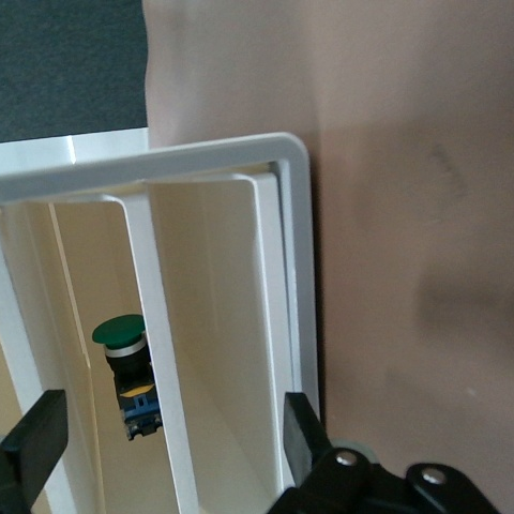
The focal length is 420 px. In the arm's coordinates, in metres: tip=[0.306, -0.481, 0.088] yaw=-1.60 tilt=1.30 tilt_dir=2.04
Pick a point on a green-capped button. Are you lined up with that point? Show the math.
Green-capped button: pixel (119, 332)
Going straight down, the gripper lands at: (377, 360)
Error right in the picture ≈ -0.117 m
Error up in the picture ≈ -0.051 m (as if seen from straight overhead; perspective puts the point's pixel above the landing spot)
Picture right, in the arm's axes = (cos(yaw), sin(yaw)) = (cos(-1.60), sin(-1.60)) = (-0.029, -1.000)
Picture up, in the arm's axes = (-sin(yaw), cos(yaw)) = (1.000, -0.029)
Move = error right · picture right + error up · picture up = -0.117 · (-0.029, -1.000) + (-0.051) · (1.000, -0.029) = (-0.048, 0.118) m
Goal = tip + move = (0.306, -0.481) + (-0.048, 0.118) = (0.258, -0.363) m
Distance to move = √((-0.048)² + 0.118²) = 0.127 m
Lined up (within 0.02 m)? 0.127 ≥ 0.02, so no
